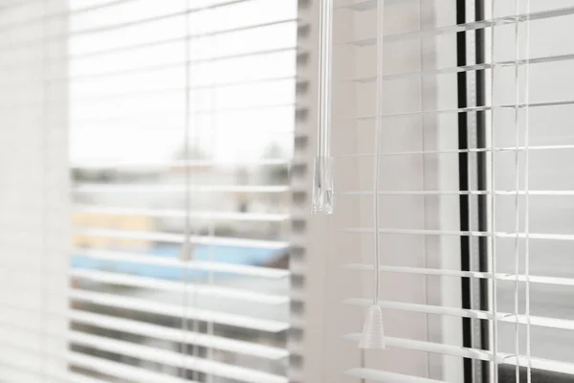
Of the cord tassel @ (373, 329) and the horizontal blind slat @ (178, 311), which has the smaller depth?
The cord tassel.
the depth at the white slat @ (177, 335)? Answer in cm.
99.6 centimeters.
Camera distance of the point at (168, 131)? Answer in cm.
105.7 centimeters.
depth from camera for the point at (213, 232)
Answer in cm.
98.6 centimeters.
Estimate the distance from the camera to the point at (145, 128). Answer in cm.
107.6 centimeters.
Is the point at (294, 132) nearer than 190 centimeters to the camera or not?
Yes.
